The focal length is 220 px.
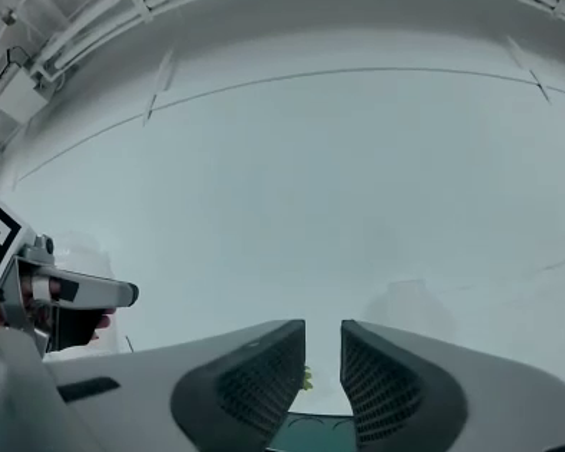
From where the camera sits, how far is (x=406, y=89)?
2.853 feet

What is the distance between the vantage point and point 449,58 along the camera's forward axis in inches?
33.76

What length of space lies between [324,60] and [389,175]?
79.5 centimetres

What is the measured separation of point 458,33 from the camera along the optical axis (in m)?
0.907

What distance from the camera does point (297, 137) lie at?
3.094ft

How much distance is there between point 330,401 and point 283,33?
203.5 centimetres

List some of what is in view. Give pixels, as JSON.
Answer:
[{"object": "box", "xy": [307, 439]}]

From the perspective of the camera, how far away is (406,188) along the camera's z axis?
2.532 ft

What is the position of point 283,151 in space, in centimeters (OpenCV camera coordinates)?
(-0.3, -33.3, 94.3)

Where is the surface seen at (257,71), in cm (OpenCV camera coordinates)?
(-17.9, -89.4, 110.8)

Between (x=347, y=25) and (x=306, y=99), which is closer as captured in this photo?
(x=306, y=99)

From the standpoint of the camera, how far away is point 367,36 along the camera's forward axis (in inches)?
41.59

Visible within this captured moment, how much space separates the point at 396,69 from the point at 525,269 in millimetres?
1203

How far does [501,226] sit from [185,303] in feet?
4.562

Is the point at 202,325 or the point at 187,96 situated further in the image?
the point at 187,96

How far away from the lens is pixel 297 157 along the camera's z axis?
3.017ft

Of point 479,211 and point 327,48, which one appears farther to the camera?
point 327,48

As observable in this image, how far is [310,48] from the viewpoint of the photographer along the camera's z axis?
1128 millimetres
